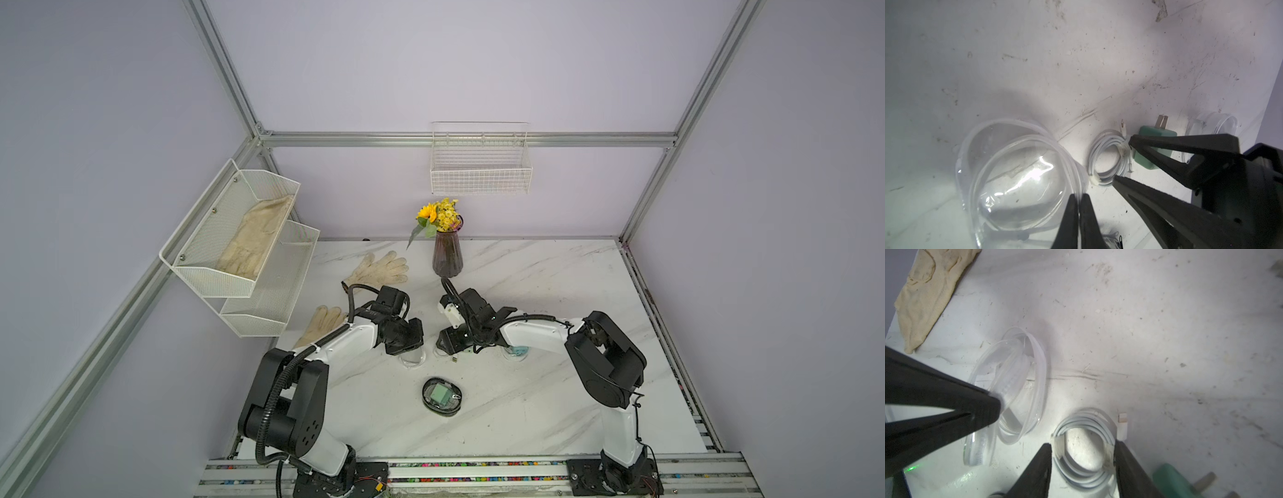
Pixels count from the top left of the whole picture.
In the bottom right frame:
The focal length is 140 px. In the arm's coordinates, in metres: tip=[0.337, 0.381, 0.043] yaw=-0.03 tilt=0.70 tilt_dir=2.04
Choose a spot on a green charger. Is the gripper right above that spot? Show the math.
Green charger: pixel (1171, 482)
Going straight down, the gripper lands at: (1092, 439)
Offset right in the image ≈ 0.055 m
Offset up in the image ≈ -0.017 m
Image right, in the arm's axes = (cos(yaw), sin(yaw)) = (cos(-0.03), sin(-0.03)) = (1.000, -0.030)
Image up, in the arm's axes = (-sin(yaw), cos(yaw)) = (0.030, 1.000)
Move = offset right * image right + offset up * image up = 0.055 * (1.000, -0.030) + (-0.017) * (0.030, 1.000) = (0.054, -0.019) m
Goal = tip + move = (0.337, 0.381) + (0.054, -0.019) = (0.391, 0.362) m
Length of the move = sqrt(0.054^2 + (-0.019)^2) = 0.057 m
Lined up (within 0.02 m)? 0.057 >= 0.02, so no
